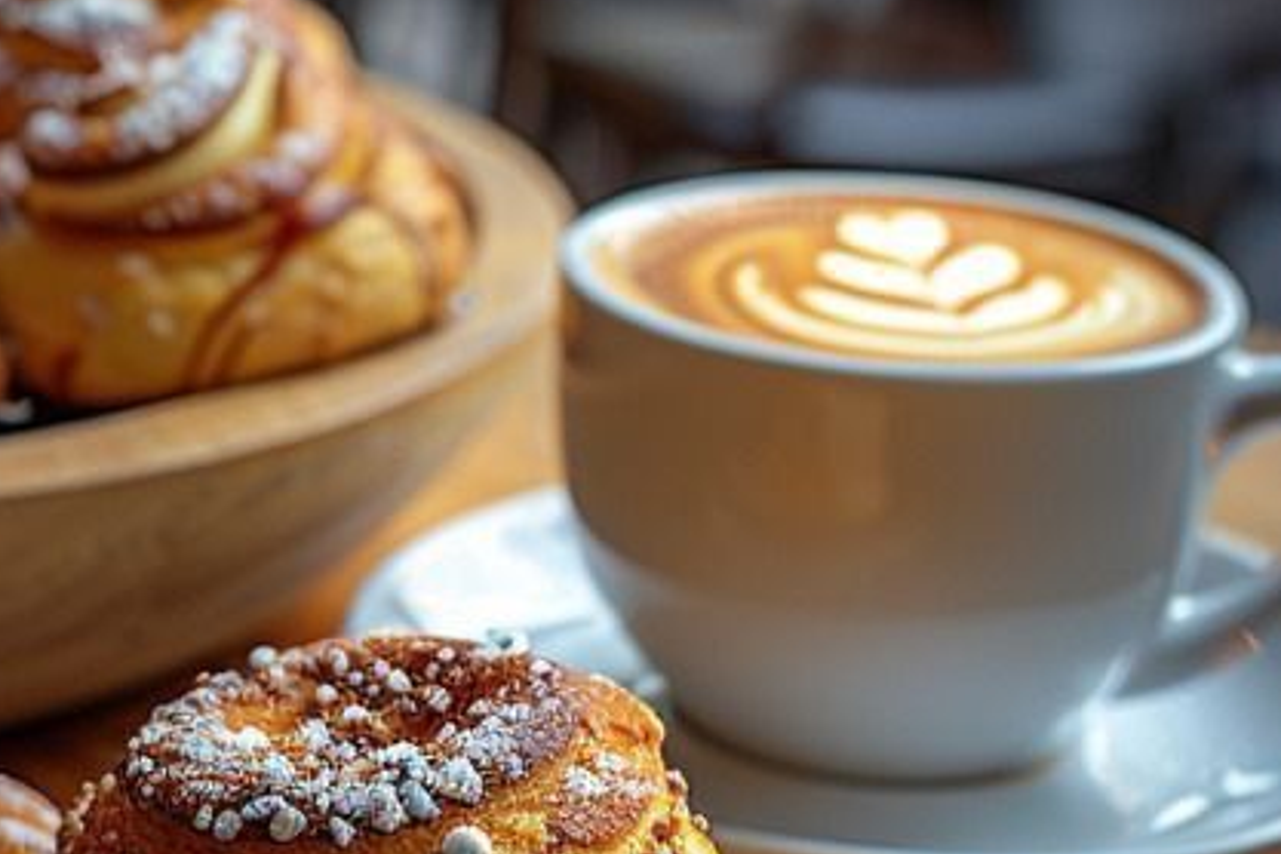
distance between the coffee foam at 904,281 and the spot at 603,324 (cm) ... 5.2
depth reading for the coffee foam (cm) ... 86.9
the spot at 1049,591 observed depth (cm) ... 83.1
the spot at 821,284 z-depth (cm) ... 87.0
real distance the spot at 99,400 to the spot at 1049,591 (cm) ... 16.8
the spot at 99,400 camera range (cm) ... 89.5
